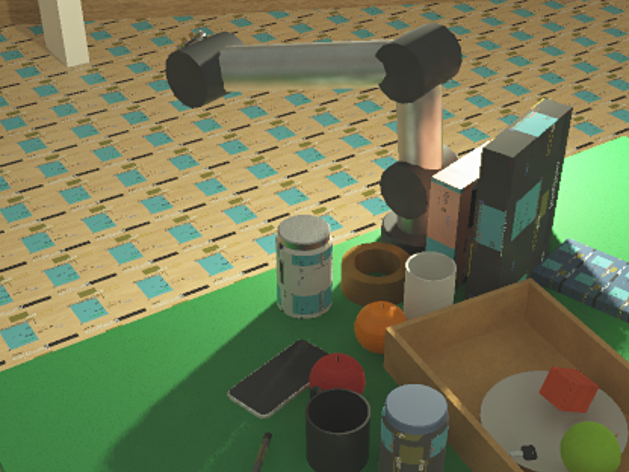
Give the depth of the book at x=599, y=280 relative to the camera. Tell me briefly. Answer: Maybe 5.1 ft.
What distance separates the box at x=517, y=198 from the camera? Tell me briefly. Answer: Somewhere near 4.7 ft.
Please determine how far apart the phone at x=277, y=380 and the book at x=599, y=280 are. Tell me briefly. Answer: About 1.8 ft, straight-line.
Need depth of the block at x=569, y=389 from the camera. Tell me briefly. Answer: About 4.2 ft from the camera.
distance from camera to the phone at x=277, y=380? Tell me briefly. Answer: Close to 4.5 ft.
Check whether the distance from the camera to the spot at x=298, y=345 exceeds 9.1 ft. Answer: no
